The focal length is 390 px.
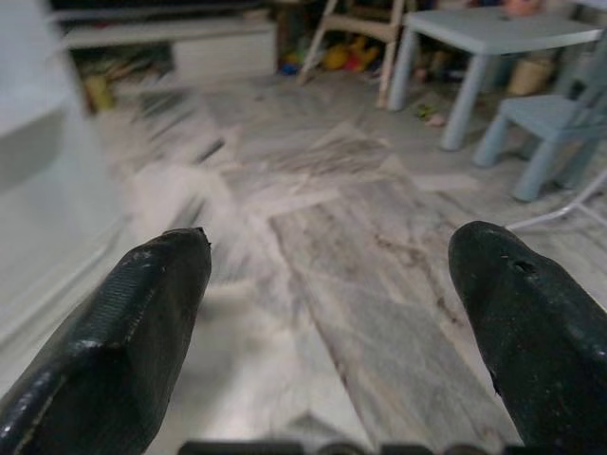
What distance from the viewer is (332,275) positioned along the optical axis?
1.127m

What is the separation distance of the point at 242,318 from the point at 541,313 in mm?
989

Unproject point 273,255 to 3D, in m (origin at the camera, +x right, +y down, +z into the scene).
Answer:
(-0.101, 0.085, 1.174)

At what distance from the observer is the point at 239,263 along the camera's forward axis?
3.760ft

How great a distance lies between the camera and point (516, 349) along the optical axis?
0.072 metres

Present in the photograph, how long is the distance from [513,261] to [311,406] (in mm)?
870

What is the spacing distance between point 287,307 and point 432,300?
0.402m

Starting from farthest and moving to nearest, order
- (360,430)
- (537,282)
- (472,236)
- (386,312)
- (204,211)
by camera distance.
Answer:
(204,211)
(386,312)
(360,430)
(472,236)
(537,282)

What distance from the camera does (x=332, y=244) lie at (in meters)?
1.220

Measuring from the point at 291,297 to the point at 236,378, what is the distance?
0.861 ft

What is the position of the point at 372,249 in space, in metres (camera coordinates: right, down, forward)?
(0.204, 0.070, 1.210)

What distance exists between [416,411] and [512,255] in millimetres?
899

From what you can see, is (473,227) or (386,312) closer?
(473,227)

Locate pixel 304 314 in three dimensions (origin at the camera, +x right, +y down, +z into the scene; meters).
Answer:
(-0.005, 0.231, 1.026)

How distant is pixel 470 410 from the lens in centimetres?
86.2

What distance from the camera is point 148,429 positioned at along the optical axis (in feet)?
0.238

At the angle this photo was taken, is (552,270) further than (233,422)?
No

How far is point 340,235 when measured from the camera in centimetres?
125.1

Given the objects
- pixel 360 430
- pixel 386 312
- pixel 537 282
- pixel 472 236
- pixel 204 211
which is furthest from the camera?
pixel 204 211

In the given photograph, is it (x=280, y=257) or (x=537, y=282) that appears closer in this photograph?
(x=537, y=282)

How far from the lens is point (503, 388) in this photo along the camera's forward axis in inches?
3.11

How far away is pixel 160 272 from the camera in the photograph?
2.81 inches
